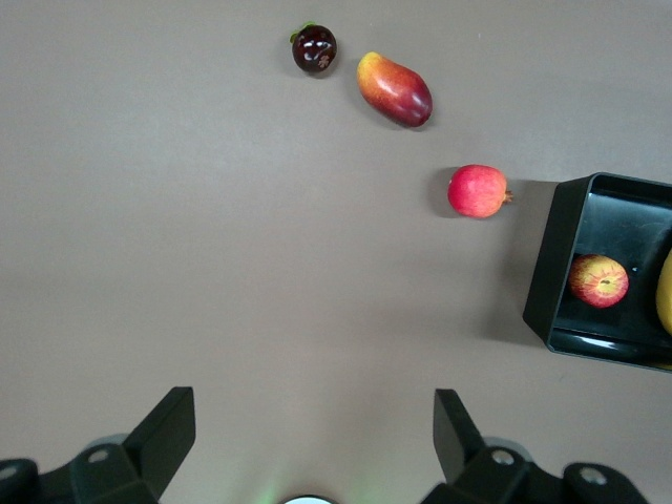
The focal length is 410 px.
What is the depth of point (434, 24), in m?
0.576
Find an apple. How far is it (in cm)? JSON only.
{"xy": [599, 280], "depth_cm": 55.7}
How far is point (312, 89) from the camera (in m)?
0.595
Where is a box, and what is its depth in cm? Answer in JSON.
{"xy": [614, 215], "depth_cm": 60.9}
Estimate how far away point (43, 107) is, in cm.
60.8
